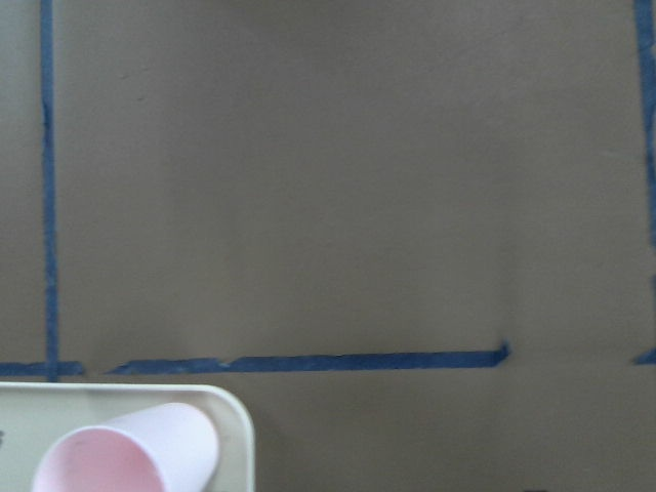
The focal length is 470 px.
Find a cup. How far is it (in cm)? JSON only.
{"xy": [160, 448], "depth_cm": 24.5}
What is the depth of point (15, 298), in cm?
34.7
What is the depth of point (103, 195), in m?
0.34
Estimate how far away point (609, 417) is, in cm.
27.6
